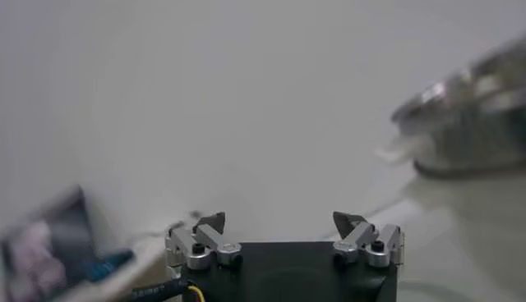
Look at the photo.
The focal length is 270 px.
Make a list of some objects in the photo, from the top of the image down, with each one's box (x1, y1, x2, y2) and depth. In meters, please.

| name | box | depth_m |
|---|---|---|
| silver metal pot | [384, 36, 526, 176] | 0.227 |
| blue object | [85, 249, 134, 282] | 0.489 |

